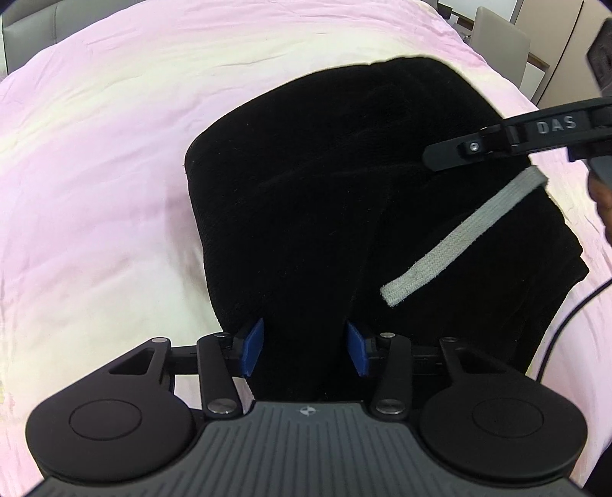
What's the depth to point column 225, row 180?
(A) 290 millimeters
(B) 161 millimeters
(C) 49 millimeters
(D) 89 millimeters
B

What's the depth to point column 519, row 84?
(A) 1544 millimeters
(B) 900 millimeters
B

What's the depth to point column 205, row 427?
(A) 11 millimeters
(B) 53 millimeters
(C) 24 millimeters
B

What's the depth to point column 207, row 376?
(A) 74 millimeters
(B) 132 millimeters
A

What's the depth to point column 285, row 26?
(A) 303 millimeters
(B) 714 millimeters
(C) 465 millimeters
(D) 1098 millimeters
C

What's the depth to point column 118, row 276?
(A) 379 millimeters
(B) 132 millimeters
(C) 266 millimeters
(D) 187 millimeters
D

